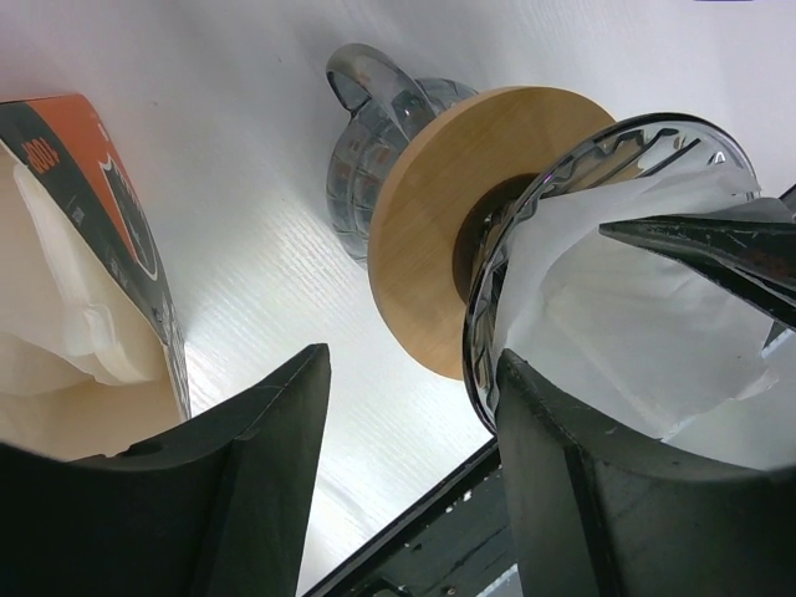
axial distance tip to the round wooden collar at pixel (501,136): 68 mm
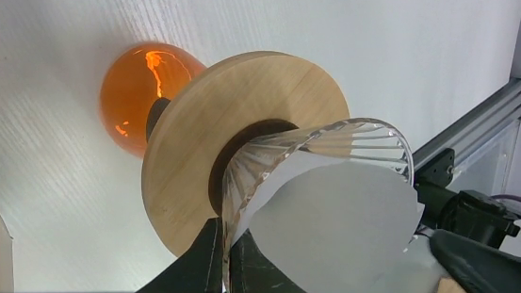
axial distance tip to the round wooden collar at pixel (250,89): 50 mm
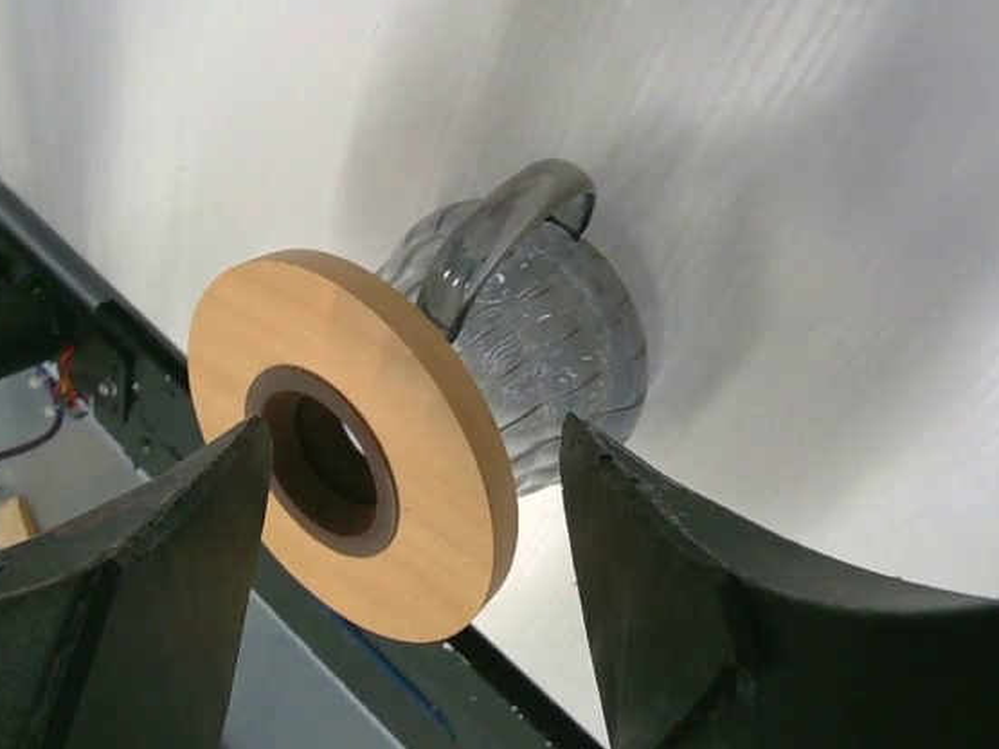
axial distance tip to the handle at pixel (503,215): 64 mm
